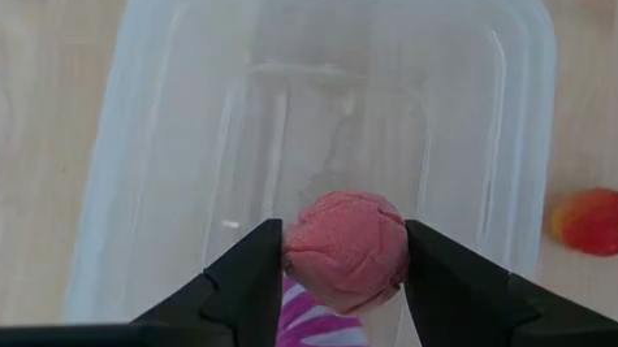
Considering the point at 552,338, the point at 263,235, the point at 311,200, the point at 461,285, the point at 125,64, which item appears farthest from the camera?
the point at 311,200

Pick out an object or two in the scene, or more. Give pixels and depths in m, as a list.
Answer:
- small pink-red round fruit (344, 250): 0.090 m
- tupperware (318, 115): 0.169 m

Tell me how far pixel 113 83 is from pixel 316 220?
0.071 meters

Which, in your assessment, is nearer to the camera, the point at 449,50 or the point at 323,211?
the point at 323,211

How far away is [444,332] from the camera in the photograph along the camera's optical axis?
80 mm

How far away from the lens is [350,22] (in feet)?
0.560

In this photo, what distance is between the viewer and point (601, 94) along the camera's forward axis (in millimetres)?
162

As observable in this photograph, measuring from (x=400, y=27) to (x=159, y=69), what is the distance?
0.095 m

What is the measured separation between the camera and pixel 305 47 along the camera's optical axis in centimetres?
17.1

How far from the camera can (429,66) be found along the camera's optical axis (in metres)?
0.167

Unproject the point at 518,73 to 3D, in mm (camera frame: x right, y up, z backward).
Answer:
(58, 28, -115)

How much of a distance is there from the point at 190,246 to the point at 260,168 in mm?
42

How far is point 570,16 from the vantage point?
0.165 metres

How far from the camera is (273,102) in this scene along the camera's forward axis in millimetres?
171

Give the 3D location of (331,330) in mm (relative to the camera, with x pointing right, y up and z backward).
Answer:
(6, -44, -119)

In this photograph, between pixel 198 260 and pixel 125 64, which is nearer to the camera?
pixel 125 64

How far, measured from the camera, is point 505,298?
6.5cm

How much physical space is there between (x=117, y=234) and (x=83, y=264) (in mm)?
12
